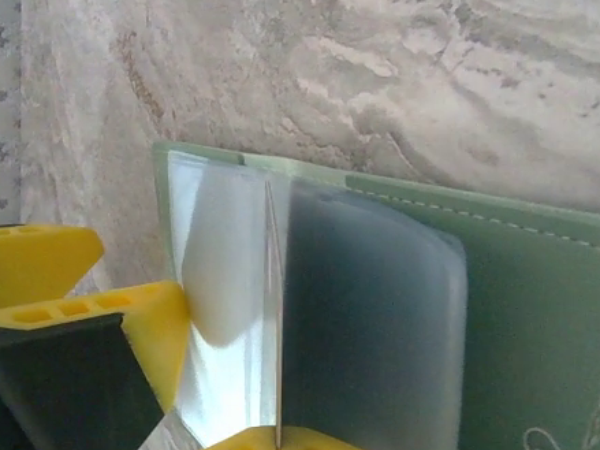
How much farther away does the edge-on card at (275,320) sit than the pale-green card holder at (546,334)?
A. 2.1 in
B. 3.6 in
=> A.
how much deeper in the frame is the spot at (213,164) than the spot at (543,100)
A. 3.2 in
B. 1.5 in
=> A.
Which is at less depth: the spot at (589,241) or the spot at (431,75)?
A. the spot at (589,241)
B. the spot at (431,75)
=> A.
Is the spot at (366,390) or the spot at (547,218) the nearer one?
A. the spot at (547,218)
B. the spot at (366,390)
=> A.
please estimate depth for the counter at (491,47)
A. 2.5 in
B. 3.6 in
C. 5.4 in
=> B.
